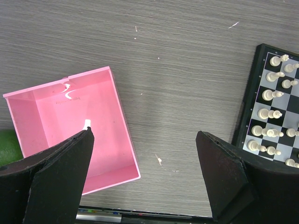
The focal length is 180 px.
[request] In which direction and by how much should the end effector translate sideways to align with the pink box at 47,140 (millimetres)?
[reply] Left: 178 mm
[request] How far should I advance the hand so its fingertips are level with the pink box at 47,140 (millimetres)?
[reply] 89 mm
